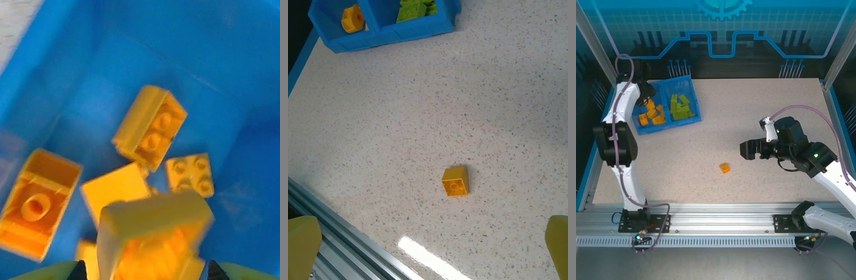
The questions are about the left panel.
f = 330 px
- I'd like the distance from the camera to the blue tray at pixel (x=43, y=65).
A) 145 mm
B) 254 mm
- A
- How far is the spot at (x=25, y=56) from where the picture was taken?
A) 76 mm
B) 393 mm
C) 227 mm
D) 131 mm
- D
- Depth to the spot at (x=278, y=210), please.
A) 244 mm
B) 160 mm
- B
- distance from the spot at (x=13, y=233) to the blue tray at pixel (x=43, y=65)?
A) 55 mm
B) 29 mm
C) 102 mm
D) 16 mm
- C
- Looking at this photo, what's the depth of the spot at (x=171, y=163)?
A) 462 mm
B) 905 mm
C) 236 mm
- C
